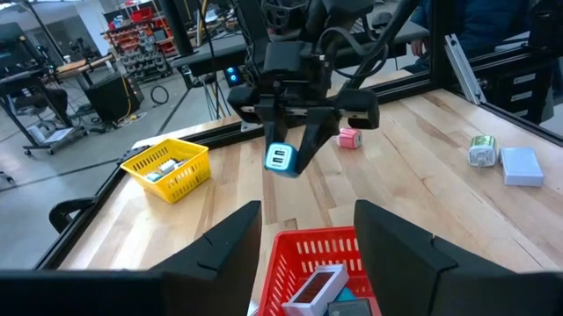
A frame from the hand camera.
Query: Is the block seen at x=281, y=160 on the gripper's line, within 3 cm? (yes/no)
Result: No
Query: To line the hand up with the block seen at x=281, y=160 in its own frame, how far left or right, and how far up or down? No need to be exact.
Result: Move the gripper 1 cm left and 5 cm down.
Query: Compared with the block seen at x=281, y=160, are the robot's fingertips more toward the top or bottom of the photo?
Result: The robot's fingertips are nearer the bottom of the photo than the block seen at x=281, y=160.
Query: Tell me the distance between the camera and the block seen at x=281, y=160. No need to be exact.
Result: Looks like 31 cm.
